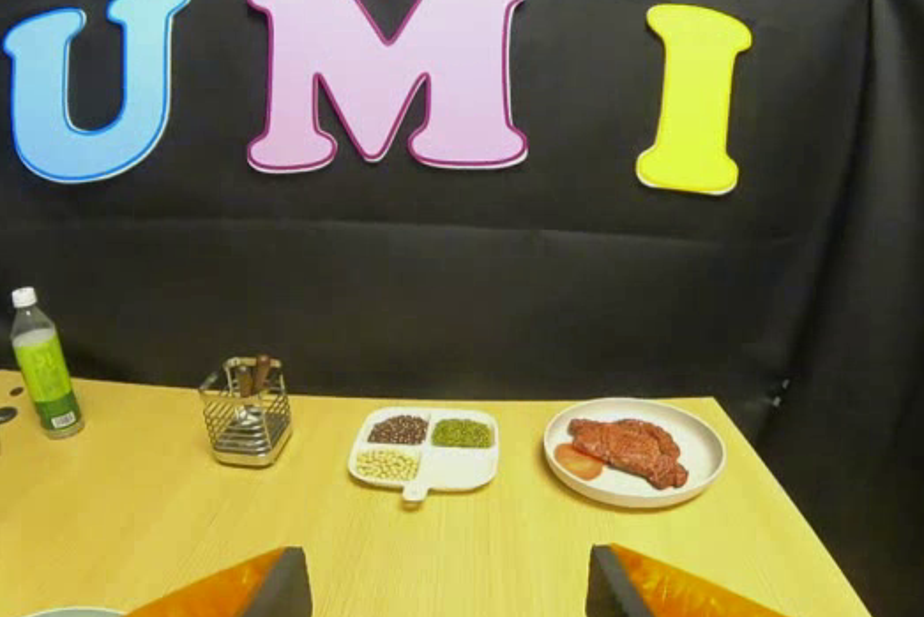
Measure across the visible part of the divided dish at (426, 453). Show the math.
Actual span ≈ 16.1 cm
Edge pixels: (350, 455), (499, 455)
Span in the image = 499 − 350 = 149 px
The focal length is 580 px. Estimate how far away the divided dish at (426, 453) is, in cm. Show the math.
Distance from the camera = focal length × actual span ÷ span in the image = 580 × 16.1 ÷ 149 = 62.7 cm
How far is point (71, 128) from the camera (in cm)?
66.2
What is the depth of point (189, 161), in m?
0.695
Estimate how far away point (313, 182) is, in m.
0.715
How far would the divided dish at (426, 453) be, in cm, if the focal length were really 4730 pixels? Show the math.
Distance from the camera = focal length × actual span ÷ span in the image = 4730 × 16.1 ÷ 149 = 511.1 cm
